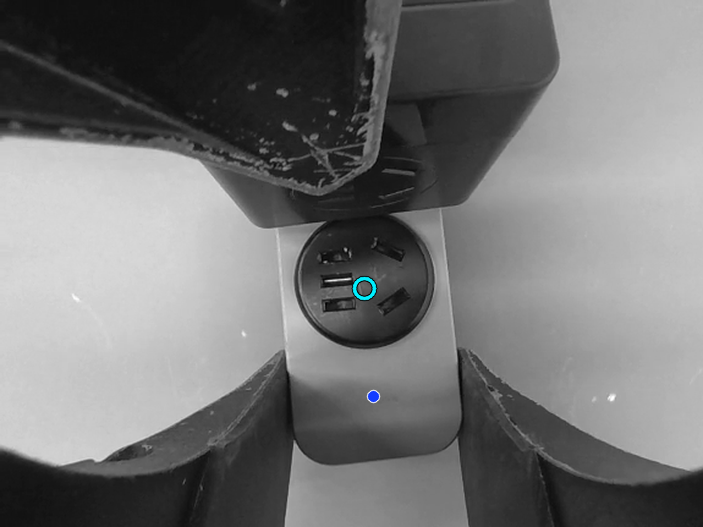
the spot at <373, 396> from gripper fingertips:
2.5 cm.
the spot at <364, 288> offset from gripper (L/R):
0.3 cm to the left.
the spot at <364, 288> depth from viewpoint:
12.5 cm.
